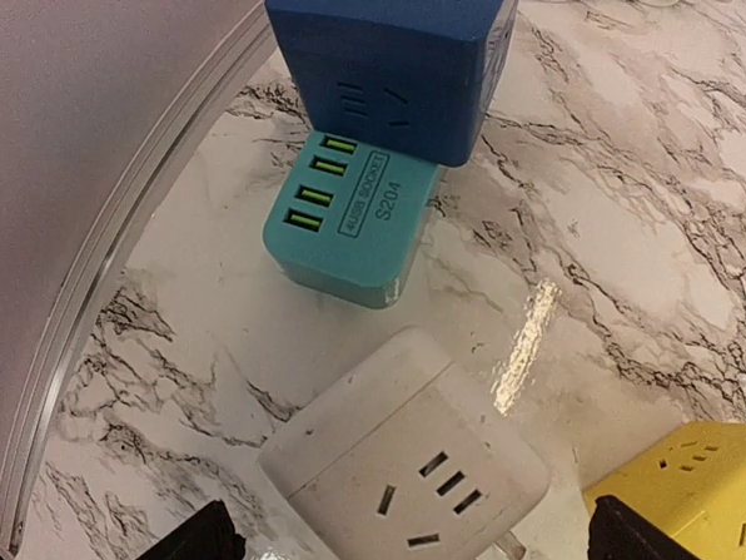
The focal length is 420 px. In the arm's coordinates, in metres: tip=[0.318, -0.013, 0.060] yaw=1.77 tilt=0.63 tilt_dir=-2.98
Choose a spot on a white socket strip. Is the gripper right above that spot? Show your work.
White socket strip: at (402, 466)
Going straight down, the gripper lands at: (412, 529)
Gap right in the image ≈ -0.003 m
Gap up in the image ≈ 0.016 m
Image right, in the arm's axes = (cos(yaw), sin(yaw)) = (cos(1.77), sin(1.77)) = (-0.198, 0.980)
Image up, in the arm's axes = (-sin(yaw), cos(yaw)) = (-0.980, -0.198)
Move = gap right · image right + gap up · image up = -0.003 · (-0.198, 0.980) + 0.016 · (-0.980, -0.198) = (-0.015, -0.006) m
New position = tip + move = (0.318, -0.013) + (-0.015, -0.006) = (0.303, -0.019) m
Distance to move = √((-0.015)² + (-0.006)²) = 0.016 m
Lined up (within 0.02 m)? 0.016 < 0.02, so yes
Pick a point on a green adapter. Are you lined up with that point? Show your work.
Green adapter: at (346, 219)
Going straight down, the gripper lands at: (412, 529)
Gap right in the image ≈ -0.021 m
Gap up in the image ≈ 0.089 m
Image right, in the arm's axes = (cos(yaw), sin(yaw)) = (cos(1.77), sin(1.77)) = (-0.198, 0.980)
Image up, in the arm's axes = (-sin(yaw), cos(yaw)) = (-0.980, -0.198)
Move = gap right · image right + gap up · image up = -0.021 · (-0.198, 0.980) + 0.089 · (-0.980, -0.198) = (-0.083, -0.038) m
New position = tip + move = (0.318, -0.013) + (-0.083, -0.038) = (0.235, -0.051) m
Distance to move = √((-0.083)² + (-0.038)²) = 0.091 m
Lined up (within 0.02 m)? 0.091 ≥ 0.02, so no
